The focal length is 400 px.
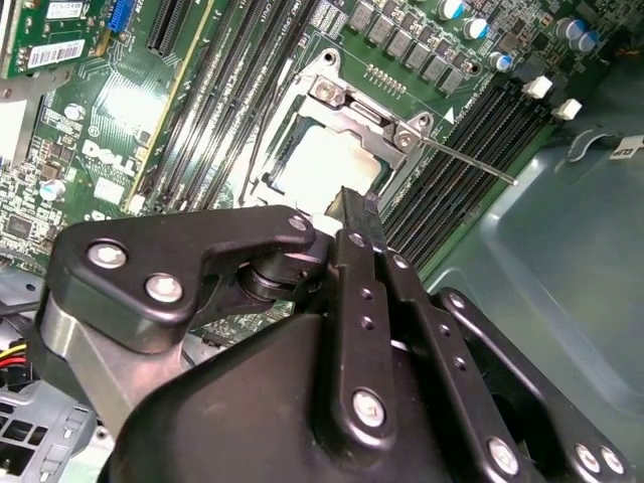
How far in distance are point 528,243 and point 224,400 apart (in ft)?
0.590

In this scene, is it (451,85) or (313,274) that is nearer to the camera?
(313,274)

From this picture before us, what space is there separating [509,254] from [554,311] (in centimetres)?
4.4

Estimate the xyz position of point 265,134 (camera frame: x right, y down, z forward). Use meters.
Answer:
(-0.027, -0.052, 0.197)

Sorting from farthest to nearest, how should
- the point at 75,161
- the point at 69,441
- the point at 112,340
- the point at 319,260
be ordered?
the point at 69,441 → the point at 75,161 → the point at 319,260 → the point at 112,340

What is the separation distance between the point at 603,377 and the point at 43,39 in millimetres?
215

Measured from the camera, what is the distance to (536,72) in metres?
0.174

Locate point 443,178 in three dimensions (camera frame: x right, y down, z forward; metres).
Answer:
(0.065, -0.032, 0.212)

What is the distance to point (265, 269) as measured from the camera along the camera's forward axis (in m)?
0.107

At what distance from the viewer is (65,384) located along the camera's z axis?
0.255ft

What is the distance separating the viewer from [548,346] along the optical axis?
0.159 m

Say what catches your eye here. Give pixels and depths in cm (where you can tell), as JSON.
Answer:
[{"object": "cpu", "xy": [319, 166], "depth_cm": 20.0}, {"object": "thin wire locking lever", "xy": [469, 160]}, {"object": "cover", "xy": [367, 113], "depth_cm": 19.1}]

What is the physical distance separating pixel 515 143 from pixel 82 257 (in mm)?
204

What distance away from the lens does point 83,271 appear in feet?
0.213

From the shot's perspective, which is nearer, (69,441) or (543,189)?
(543,189)

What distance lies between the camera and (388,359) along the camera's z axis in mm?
76

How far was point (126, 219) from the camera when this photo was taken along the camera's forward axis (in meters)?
0.080

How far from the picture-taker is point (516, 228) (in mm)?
207
